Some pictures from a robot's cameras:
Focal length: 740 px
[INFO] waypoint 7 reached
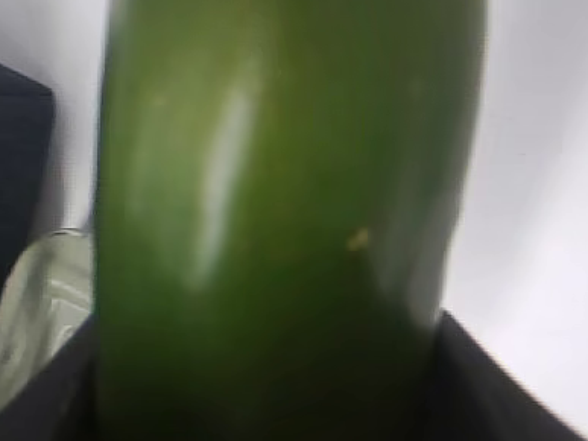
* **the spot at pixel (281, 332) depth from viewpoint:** 7.8 cm
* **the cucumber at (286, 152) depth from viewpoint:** 7.1 cm
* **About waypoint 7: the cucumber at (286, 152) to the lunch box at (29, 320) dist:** 29.2 cm
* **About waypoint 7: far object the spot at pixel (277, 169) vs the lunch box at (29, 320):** the lunch box at (29, 320)
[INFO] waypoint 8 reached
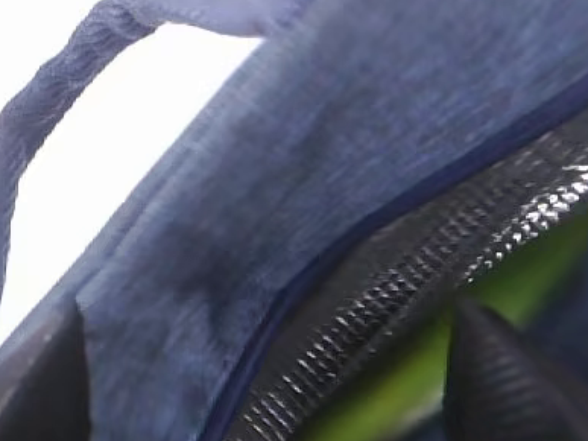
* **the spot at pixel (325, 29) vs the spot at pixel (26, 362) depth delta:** 2.6 cm
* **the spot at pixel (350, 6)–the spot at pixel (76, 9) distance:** 32.2 cm
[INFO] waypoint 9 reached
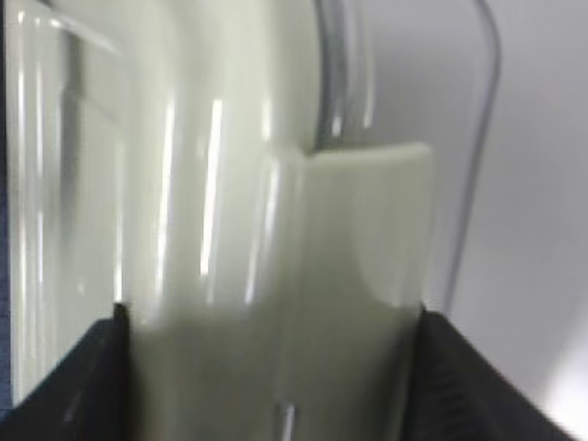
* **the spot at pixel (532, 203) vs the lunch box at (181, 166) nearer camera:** the lunch box at (181, 166)
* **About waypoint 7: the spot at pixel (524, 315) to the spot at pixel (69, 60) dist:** 25.8 cm
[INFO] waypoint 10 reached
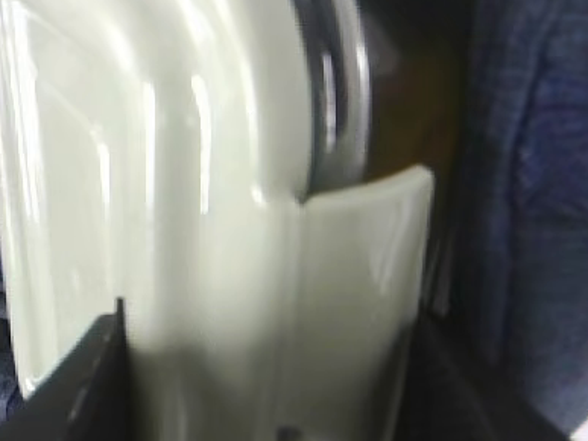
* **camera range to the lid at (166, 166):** 9.2 cm
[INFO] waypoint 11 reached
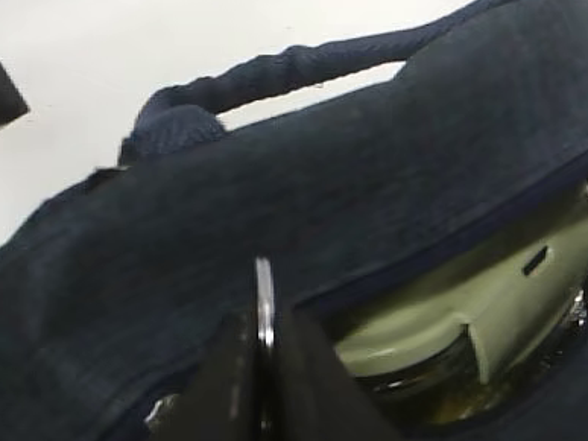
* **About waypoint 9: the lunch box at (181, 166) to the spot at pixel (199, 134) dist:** 0.5 cm
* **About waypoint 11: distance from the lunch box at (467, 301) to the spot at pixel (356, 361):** 3.5 cm
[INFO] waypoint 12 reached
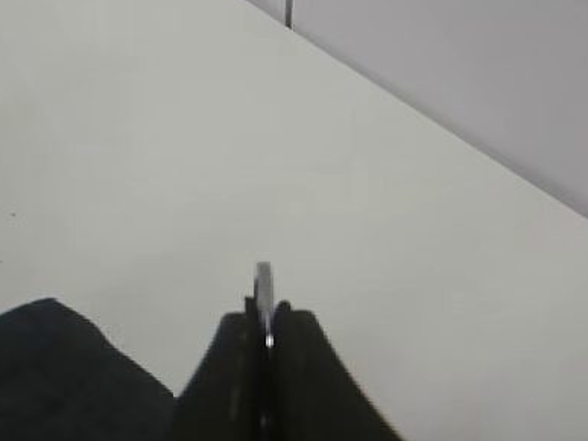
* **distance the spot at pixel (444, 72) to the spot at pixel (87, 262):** 21.9 cm
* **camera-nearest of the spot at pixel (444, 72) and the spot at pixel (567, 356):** the spot at pixel (567, 356)
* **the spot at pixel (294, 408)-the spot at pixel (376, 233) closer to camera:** the spot at pixel (294, 408)
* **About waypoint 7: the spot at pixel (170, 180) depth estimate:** 7.3 cm
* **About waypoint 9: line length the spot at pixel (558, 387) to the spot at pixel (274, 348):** 7.1 cm
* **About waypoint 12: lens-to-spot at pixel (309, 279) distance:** 37.3 cm
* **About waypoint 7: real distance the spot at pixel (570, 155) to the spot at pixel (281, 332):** 27.5 cm
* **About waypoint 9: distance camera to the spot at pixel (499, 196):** 14.3 cm
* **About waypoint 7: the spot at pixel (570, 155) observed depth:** 32.3 cm
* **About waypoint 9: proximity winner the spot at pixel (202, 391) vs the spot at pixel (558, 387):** the spot at pixel (202, 391)
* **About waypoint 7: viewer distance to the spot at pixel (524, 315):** 32.9 cm
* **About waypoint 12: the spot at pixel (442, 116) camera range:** 43.6 cm
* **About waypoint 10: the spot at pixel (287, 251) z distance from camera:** 8.7 cm
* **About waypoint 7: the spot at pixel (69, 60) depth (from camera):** 38.7 cm
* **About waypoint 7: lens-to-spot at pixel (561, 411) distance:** 32.5 cm
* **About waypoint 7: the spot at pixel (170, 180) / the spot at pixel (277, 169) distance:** 1.1 cm
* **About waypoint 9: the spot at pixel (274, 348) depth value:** 9.1 cm
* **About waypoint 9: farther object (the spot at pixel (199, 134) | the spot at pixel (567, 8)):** the spot at pixel (567, 8)
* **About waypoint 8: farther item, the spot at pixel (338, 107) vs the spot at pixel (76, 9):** the spot at pixel (76, 9)
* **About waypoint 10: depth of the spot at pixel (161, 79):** 9.0 cm
